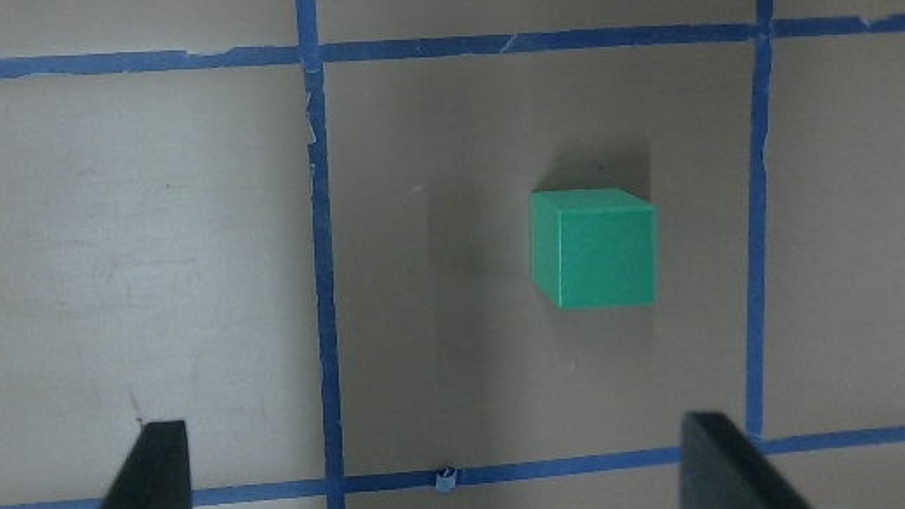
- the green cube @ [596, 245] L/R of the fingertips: right
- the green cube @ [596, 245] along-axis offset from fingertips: 22.7 cm
